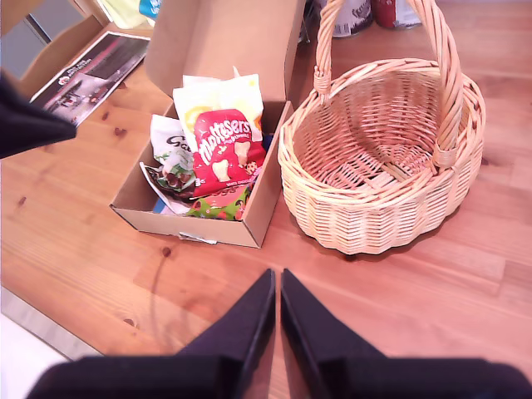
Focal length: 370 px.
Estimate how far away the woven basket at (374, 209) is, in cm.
36.1
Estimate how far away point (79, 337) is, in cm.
47.9
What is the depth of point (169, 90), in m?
0.597
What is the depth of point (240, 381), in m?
0.070
